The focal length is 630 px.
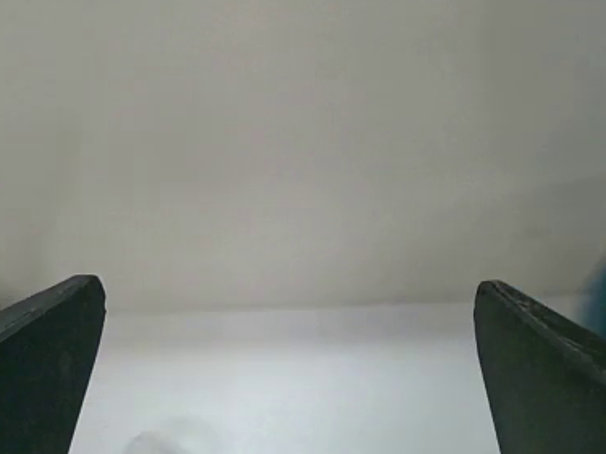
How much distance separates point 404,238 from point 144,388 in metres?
0.28

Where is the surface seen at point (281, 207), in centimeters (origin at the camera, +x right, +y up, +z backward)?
(-1.7, 1.6, -50.4)

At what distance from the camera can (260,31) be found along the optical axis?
367mm

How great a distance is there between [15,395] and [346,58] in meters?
0.31

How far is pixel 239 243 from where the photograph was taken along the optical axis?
548mm

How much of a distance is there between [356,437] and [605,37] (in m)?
0.36

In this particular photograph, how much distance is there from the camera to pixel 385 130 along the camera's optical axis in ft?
1.41

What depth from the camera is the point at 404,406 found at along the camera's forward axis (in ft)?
1.79

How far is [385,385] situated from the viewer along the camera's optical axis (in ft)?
1.84

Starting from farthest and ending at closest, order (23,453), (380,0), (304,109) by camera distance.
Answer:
(304,109)
(380,0)
(23,453)

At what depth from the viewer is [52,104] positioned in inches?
16.57

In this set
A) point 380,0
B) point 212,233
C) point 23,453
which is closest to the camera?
point 23,453

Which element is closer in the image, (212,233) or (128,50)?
(128,50)

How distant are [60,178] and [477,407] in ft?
1.27

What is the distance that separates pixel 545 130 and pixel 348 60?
146 millimetres

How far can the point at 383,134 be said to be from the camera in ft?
1.42

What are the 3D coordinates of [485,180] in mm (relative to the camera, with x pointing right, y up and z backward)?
(135, 35, -465)

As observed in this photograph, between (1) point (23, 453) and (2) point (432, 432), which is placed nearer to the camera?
(1) point (23, 453)

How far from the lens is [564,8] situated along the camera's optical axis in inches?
13.56

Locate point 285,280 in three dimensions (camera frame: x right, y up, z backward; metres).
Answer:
(-0.016, -0.050, -0.593)

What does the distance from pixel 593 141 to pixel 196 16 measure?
0.28 m

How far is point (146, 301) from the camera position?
0.64m

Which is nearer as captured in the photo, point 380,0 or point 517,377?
point 517,377
